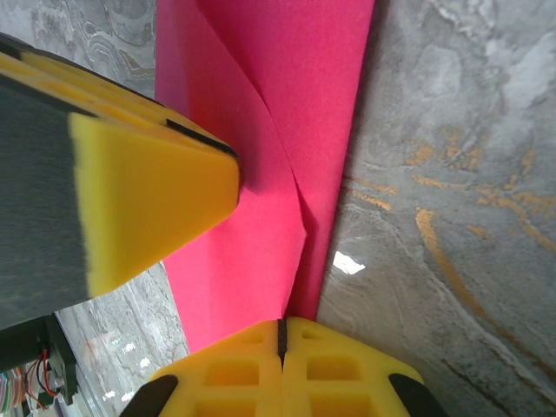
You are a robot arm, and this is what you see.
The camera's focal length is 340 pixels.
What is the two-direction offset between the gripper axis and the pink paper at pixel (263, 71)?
left: 0.005m; up: 0.067m

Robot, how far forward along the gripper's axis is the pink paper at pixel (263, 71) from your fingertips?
0.022m

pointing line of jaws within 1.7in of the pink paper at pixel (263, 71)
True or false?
false

